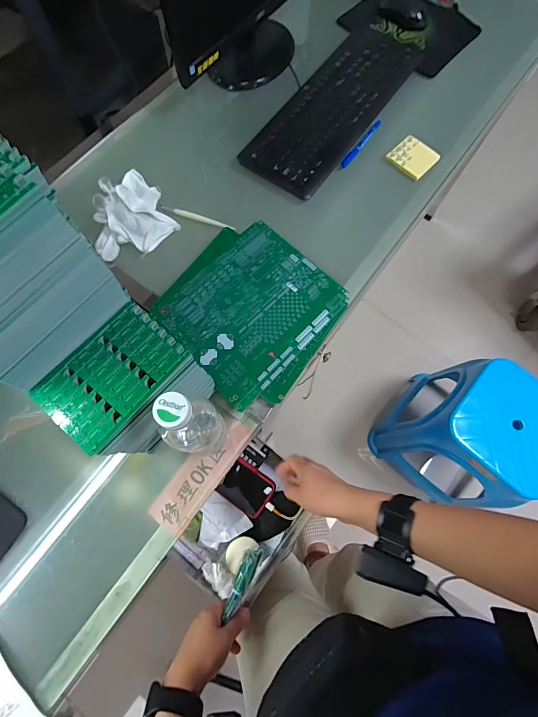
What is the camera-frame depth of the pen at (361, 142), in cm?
69.2
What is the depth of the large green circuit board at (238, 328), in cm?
56.6
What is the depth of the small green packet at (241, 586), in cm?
47.5
